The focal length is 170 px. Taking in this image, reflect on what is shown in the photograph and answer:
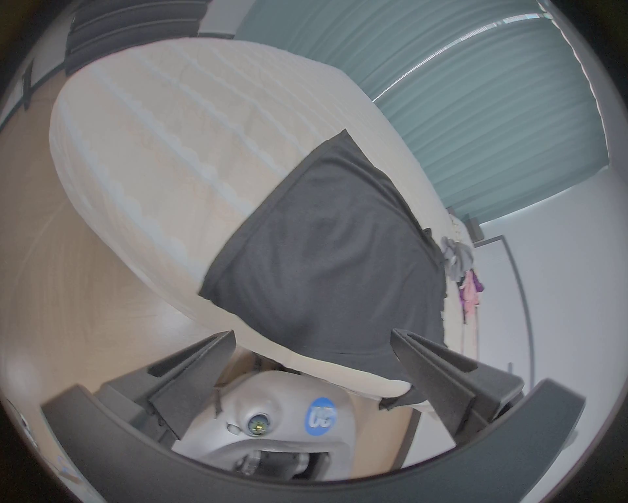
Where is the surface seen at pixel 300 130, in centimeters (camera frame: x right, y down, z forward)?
(-2.3, -21.0, 25.8)

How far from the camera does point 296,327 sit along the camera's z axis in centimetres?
16.0

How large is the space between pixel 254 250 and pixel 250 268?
17mm

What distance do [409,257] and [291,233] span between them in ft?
0.975

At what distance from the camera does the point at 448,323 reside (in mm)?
482

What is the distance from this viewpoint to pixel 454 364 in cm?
4.7

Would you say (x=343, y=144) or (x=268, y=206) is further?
(x=343, y=144)

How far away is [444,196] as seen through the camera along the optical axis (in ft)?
4.935

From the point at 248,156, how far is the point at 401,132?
5.493 ft

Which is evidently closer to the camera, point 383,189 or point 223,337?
point 223,337

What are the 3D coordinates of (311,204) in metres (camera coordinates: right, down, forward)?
(-0.003, -0.059, 0.210)

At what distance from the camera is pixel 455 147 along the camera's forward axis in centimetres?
110.5

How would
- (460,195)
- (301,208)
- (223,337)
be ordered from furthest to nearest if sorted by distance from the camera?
(460,195) → (301,208) → (223,337)

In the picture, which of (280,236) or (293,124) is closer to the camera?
(280,236)

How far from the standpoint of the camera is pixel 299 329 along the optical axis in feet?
0.528

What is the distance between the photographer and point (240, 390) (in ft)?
0.822

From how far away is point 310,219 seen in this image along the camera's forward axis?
20.1 cm

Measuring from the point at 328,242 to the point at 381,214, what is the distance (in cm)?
17.8

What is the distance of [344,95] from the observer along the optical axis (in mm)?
537

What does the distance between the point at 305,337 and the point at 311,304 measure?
34 mm

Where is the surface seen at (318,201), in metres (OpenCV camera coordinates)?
(0.006, -0.066, 0.220)

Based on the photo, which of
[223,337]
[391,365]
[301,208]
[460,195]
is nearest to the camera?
[223,337]

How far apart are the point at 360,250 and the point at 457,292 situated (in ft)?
2.626
